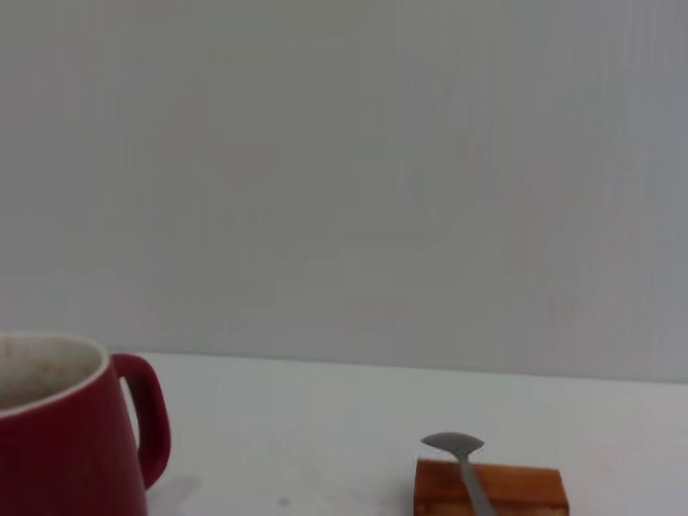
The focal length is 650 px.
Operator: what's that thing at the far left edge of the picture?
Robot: a dark red mug
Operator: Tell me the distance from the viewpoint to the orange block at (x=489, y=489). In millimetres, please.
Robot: I'd say 266 mm.
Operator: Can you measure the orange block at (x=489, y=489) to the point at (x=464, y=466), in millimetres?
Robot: Straight line: 20 mm.
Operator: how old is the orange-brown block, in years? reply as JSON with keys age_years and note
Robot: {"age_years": null, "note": "can't tell the block's age from a photo"}
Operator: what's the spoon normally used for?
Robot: It's used for stirring, scooping or eating food.
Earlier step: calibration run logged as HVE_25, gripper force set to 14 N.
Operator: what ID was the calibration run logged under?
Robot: HVE_25
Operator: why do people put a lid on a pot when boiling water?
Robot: It traps heat so the water boils faster.
